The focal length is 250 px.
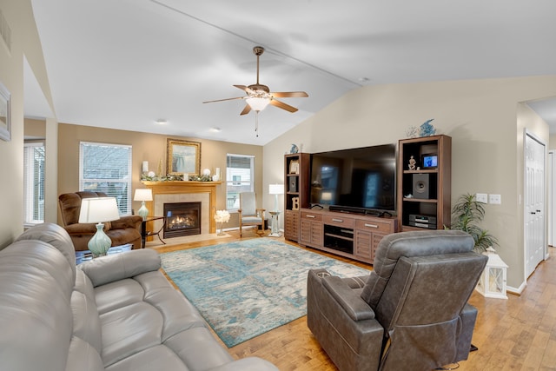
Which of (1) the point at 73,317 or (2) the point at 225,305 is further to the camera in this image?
(2) the point at 225,305

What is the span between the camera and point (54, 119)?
171 inches

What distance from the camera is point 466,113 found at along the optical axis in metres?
3.40

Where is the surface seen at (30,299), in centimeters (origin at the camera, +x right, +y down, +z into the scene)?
(-69, 32, 71)

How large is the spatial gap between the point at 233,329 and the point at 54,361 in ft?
6.12

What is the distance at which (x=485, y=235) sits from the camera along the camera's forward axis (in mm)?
3160

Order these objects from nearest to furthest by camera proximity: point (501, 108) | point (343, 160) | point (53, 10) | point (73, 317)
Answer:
point (73, 317)
point (53, 10)
point (501, 108)
point (343, 160)

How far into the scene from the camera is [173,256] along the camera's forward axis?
4.37 metres

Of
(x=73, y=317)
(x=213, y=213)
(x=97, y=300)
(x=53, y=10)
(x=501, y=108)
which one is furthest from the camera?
(x=213, y=213)

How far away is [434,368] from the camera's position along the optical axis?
166cm

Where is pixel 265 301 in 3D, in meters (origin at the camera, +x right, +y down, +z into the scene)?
(-0.14, 1.26, 2.75)

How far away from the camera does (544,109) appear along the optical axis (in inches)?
136

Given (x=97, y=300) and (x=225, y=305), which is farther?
(x=225, y=305)

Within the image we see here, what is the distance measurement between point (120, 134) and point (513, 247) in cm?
680

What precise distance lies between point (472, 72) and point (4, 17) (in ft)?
14.2

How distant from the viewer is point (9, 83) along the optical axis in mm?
1698

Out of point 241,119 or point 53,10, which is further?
point 241,119

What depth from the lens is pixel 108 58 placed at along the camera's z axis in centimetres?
313

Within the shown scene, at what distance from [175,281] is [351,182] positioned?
3.20 m

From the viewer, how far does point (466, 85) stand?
338 cm

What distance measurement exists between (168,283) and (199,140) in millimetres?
4755

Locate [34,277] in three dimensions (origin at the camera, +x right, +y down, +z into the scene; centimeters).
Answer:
(-84, 32, 88)

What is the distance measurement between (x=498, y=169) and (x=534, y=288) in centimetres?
153
